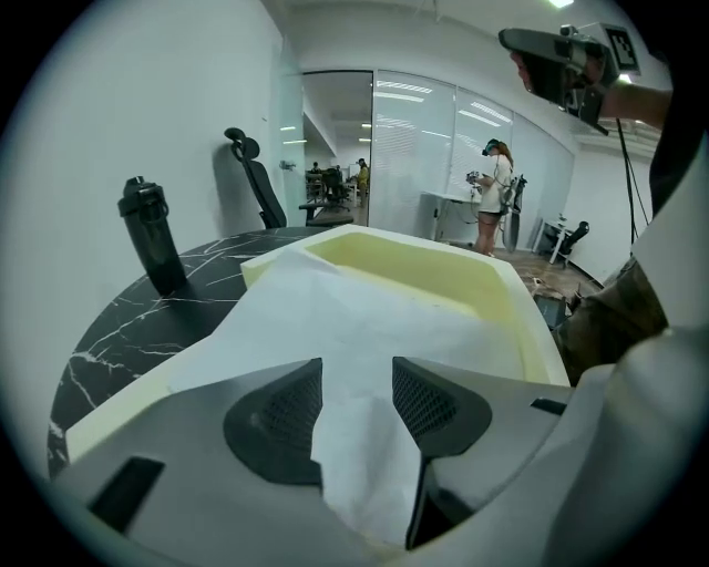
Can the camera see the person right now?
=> Yep.
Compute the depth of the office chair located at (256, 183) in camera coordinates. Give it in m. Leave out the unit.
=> 0.657
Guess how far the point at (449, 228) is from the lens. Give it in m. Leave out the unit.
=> 2.170
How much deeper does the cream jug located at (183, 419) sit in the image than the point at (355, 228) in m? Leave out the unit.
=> Not found.
